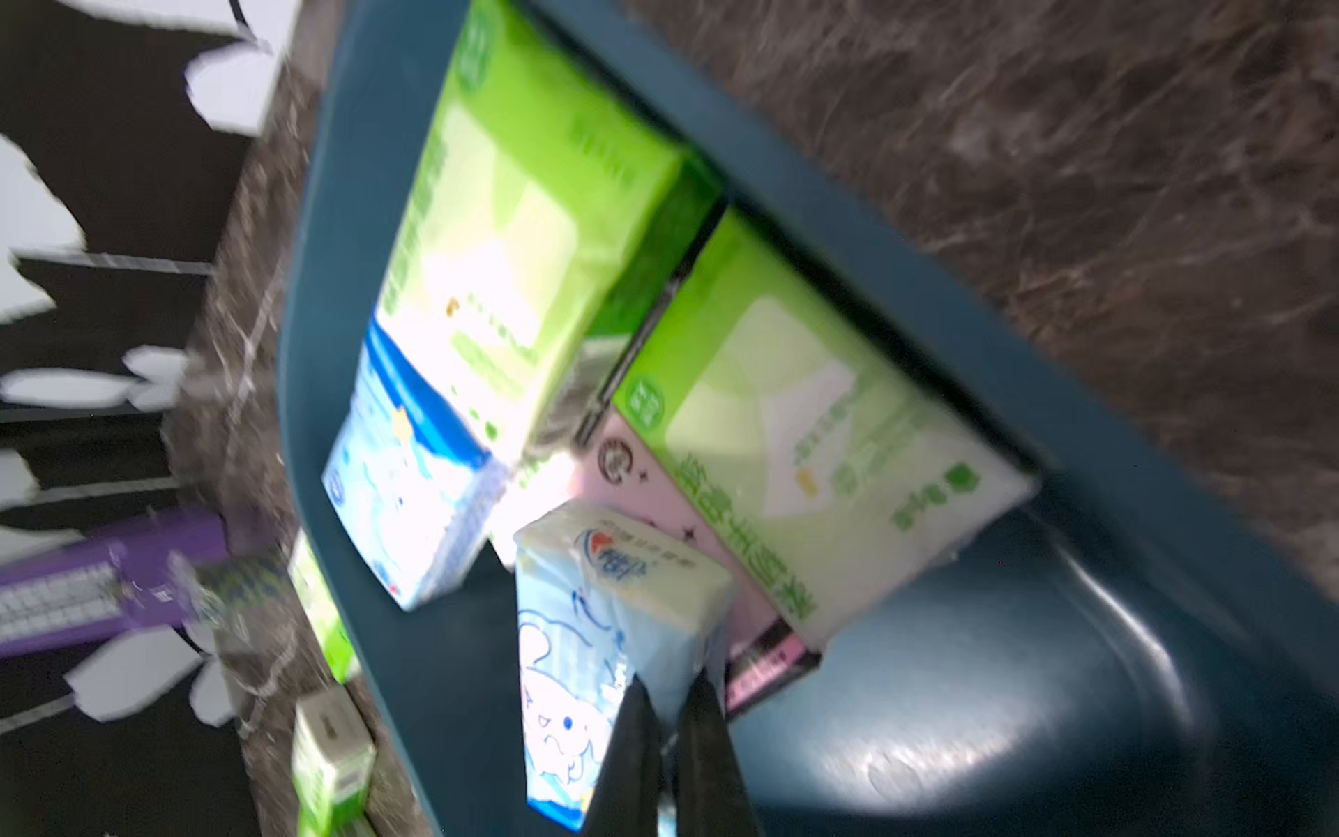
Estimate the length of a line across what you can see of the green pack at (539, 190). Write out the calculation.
Real span ≈ 6.8 cm
Edges: (422, 375), (604, 88)
Span in the image = √((604 − 422)² + (375 − 88)²) = 340 px
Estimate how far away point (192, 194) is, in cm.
36.2
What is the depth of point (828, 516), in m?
0.087
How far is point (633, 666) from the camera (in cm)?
8.8
